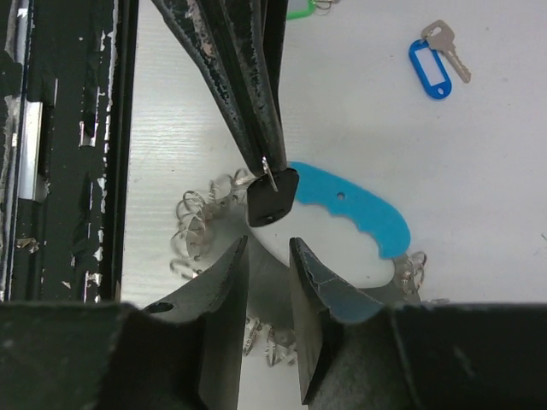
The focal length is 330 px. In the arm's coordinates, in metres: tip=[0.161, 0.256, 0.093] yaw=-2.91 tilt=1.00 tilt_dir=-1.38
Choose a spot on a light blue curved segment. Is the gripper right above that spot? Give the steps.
Light blue curved segment: at (344, 198)
Spot straight below the gripper: (262, 242)
Error right in the image ≈ 0.059 m
Error up in the image ≈ 0.030 m
Image right, in the arm's axes = (cos(yaw), sin(yaw)) = (cos(-2.91), sin(-2.91)) = (-0.973, -0.230)
Image up, in the arm's axes = (-sin(yaw), cos(yaw)) = (0.230, -0.973)
Move = error right × image right + error up × image up = 0.059 × (-0.973, -0.230) + 0.030 × (0.230, -0.973) = (-0.051, -0.043) m
Goal = tip + move = (0.161, 0.256) + (-0.051, -0.043) = (0.110, 0.213) m
Distance to move = √((-0.051)² + (-0.043)²) = 0.067 m
Lined up (within 0.02 m)? 0.067 ≥ 0.02, so no
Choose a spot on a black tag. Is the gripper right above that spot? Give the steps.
Black tag: at (268, 205)
Spot straight below the gripper: (262, 242)
Error right in the image ≈ -0.002 m
Error up in the image ≈ 0.014 m
Image right, in the arm's axes = (cos(yaw), sin(yaw)) = (cos(-2.91), sin(-2.91)) = (-0.973, -0.230)
Image up, in the arm's axes = (-sin(yaw), cos(yaw)) = (0.230, -0.973)
Move = error right × image right + error up × image up = -0.002 × (-0.973, -0.230) + 0.014 × (0.230, -0.973) = (0.005, -0.013) m
Goal = tip + move = (0.161, 0.256) + (0.005, -0.013) = (0.166, 0.243) m
Distance to move = √(0.005² + (-0.013)²) = 0.014 m
Lined up (within 0.02 m)? 0.014 < 0.02, so yes
